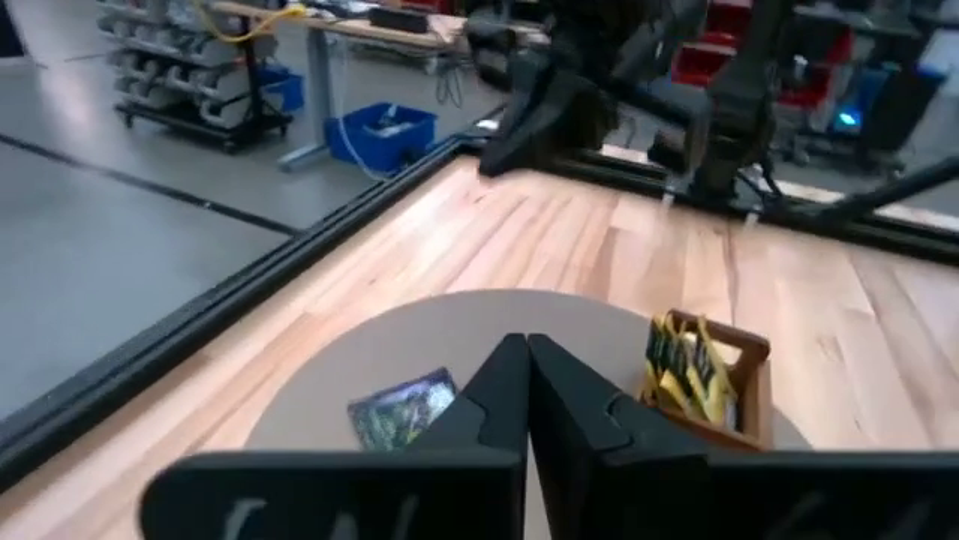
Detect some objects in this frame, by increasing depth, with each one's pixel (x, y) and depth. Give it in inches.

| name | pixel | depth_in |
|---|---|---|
| yellow black packet | [708, 378] | 11.8 |
| yellow black packet | [655, 344] | 12.1 |
| dark printed card | [390, 419] | 12.3 |
| wooden box | [749, 375] | 13.0 |
| round gray mat | [454, 332] | 15.8 |
| wooden workbench | [865, 342] | 17.2 |
| blue plastic bin | [388, 153] | 102.4 |
| red chair | [818, 78] | 117.9 |
| blue plastic bin | [274, 80] | 120.6 |

